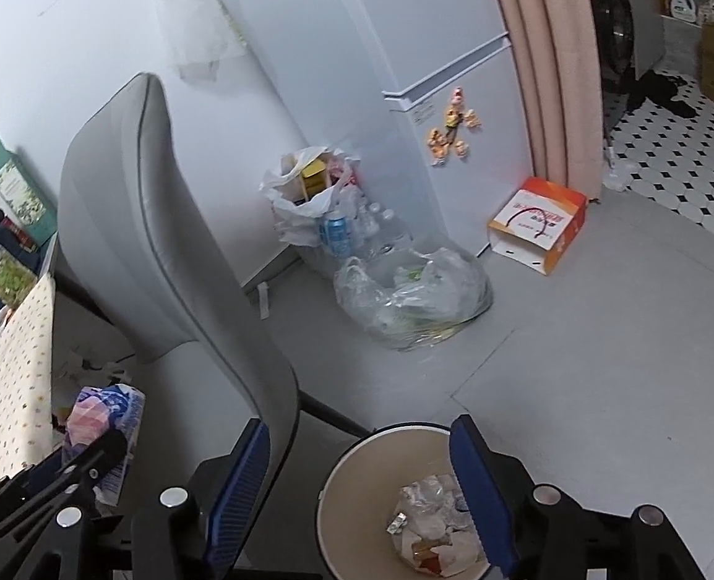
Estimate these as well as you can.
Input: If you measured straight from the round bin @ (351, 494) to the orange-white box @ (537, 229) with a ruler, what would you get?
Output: 84.1 centimeters
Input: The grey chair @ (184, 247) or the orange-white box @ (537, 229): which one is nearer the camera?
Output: The grey chair
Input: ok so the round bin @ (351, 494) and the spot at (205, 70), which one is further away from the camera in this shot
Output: The spot at (205, 70)
